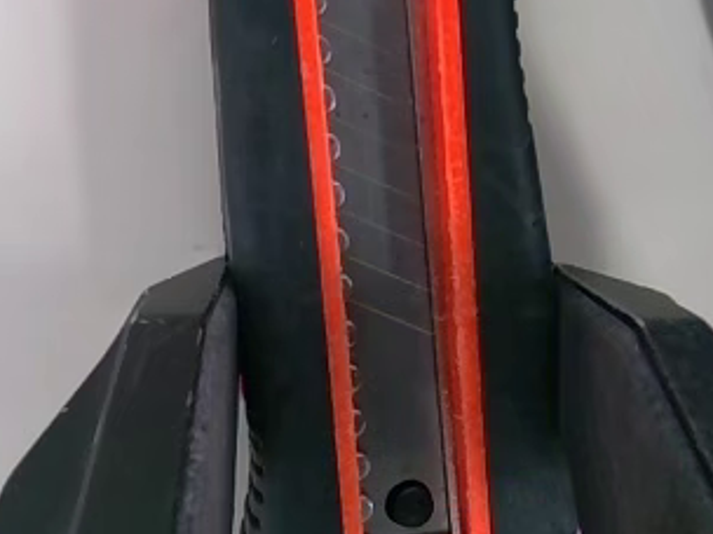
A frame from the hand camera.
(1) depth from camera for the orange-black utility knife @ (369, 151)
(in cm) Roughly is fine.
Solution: 9 centimeters
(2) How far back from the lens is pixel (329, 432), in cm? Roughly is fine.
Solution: 9 centimeters
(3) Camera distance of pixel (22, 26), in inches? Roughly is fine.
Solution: 4 inches
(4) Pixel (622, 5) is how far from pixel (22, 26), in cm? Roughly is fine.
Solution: 7 centimeters
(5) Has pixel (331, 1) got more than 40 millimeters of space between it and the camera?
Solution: yes
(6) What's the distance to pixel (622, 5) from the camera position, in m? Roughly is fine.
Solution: 0.11 meters
